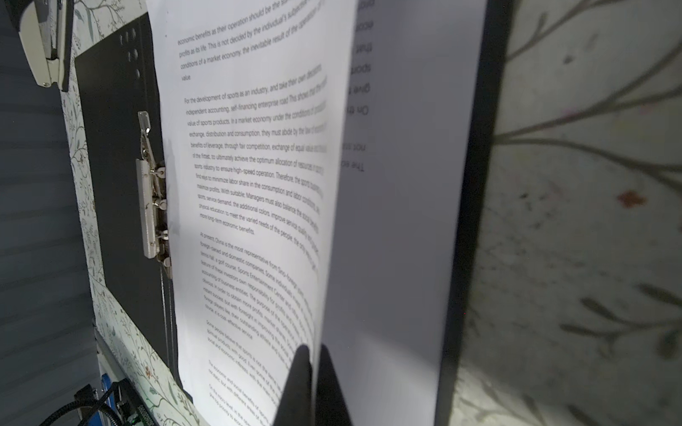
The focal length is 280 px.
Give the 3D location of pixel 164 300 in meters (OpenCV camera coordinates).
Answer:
(-0.168, 0.077, 0.257)

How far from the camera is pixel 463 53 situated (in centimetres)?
8.4

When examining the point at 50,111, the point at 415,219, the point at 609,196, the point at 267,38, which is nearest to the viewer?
the point at 609,196

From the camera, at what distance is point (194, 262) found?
0.20 metres

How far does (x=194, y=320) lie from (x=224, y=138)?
145 millimetres

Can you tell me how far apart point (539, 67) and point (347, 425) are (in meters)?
0.09

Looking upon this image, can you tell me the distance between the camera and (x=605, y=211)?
75 mm

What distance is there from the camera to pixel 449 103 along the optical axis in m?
0.09

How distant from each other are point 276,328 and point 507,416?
107mm

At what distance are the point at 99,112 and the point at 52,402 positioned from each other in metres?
0.58

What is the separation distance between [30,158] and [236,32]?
57.5 cm

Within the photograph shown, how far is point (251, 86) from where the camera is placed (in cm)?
13.8

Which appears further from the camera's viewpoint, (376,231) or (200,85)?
(200,85)

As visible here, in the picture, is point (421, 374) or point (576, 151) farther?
point (421, 374)

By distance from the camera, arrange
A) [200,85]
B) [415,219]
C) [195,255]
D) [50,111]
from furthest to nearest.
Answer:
[50,111]
[195,255]
[200,85]
[415,219]

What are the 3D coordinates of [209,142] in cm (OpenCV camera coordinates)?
(-8.2, -4.1, 16.8)

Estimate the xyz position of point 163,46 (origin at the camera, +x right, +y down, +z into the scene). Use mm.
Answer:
(-126, -111, 184)

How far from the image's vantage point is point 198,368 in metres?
0.23

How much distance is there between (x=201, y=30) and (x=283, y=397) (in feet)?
0.59

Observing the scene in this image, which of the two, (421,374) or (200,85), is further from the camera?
(200,85)

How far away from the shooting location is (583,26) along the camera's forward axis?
71 millimetres

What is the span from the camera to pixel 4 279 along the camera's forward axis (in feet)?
1.43

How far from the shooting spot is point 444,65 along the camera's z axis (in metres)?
0.09
